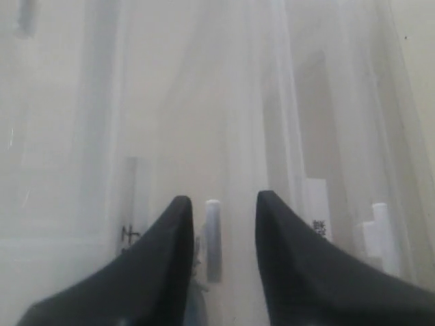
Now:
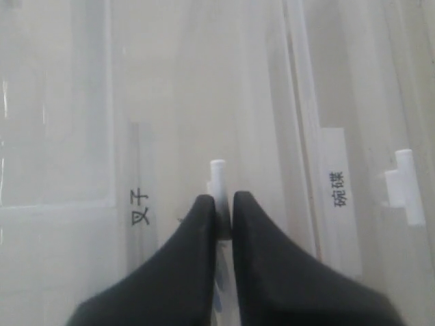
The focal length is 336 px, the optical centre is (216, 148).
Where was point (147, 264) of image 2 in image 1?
on the gripper
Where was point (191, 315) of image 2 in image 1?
on the gripper
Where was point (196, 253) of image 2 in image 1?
on the gripper
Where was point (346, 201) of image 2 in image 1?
hidden
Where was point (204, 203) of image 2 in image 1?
on the gripper
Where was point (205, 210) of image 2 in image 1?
on the gripper
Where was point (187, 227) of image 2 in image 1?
on the gripper
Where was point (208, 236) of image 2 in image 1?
on the gripper
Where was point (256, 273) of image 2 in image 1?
on the gripper
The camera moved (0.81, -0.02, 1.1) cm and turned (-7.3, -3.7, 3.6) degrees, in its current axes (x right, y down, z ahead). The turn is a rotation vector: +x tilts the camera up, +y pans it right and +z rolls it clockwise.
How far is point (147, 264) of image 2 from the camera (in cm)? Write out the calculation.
In image 1: it moves with the camera, so can't triangulate
Estimated depth ≈ 7.5 cm
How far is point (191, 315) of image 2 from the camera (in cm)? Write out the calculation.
In image 1: it moves with the camera, so can't triangulate
Estimated depth ≈ 5.1 cm
